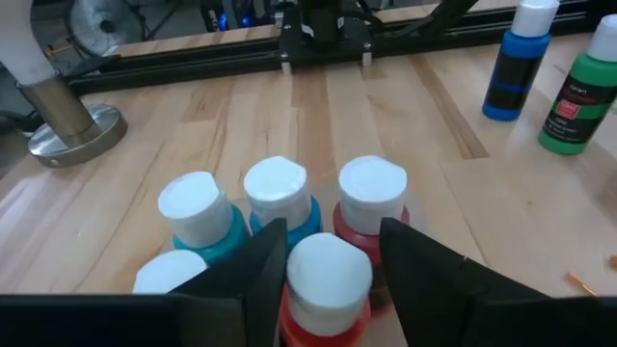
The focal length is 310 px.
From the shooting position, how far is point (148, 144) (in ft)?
1.117

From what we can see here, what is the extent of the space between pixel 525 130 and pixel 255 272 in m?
0.309

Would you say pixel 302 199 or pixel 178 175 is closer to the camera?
pixel 302 199

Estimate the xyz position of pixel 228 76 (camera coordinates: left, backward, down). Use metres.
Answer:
(0.115, -0.439, -0.141)

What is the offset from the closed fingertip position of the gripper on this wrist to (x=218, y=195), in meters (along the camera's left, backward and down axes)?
(0.048, -0.019, -0.011)

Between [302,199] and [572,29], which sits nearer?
[302,199]

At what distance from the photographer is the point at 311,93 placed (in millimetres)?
376

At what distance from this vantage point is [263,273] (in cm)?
6.7

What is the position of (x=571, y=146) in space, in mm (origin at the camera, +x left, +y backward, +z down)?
(-210, -249, -24)

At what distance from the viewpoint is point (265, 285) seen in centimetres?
6.9

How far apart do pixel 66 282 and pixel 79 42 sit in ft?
10.302

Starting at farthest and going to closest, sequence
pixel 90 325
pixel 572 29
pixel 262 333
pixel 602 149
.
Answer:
pixel 572 29, pixel 602 149, pixel 262 333, pixel 90 325

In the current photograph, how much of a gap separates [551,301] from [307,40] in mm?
429

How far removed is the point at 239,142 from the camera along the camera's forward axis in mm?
323

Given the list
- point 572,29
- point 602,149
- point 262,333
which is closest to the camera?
point 262,333

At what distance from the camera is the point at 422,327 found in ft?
0.249

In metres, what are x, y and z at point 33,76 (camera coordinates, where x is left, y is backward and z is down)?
(0.268, -0.299, -0.096)

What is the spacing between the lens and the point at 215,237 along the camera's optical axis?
5.15 inches

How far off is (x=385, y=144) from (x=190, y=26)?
343.4 centimetres

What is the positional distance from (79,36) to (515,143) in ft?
10.717

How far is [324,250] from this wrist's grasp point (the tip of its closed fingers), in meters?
0.013

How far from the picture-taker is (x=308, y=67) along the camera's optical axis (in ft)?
1.398

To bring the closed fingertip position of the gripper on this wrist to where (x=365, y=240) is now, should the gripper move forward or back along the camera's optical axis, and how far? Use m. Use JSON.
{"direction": "forward", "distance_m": 0.021}

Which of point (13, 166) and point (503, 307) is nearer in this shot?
point (503, 307)

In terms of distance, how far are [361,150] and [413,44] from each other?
0.698 ft

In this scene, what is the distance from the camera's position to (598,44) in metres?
0.209

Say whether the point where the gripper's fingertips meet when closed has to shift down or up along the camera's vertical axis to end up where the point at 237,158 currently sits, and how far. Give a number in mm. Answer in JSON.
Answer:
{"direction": "up", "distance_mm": 36}
